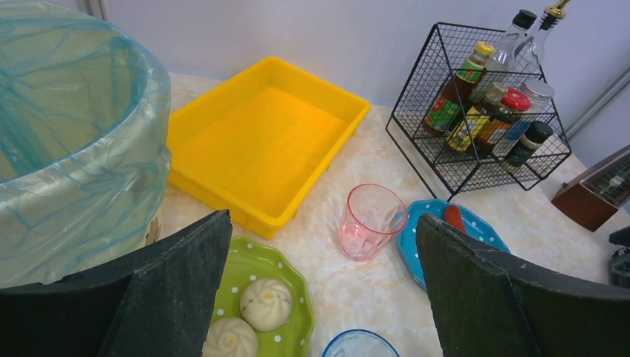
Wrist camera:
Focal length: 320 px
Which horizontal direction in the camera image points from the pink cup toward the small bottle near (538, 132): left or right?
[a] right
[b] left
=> a
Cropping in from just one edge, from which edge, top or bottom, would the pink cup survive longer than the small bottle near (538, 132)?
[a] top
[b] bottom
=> a
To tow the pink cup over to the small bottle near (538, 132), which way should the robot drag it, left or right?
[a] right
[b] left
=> a
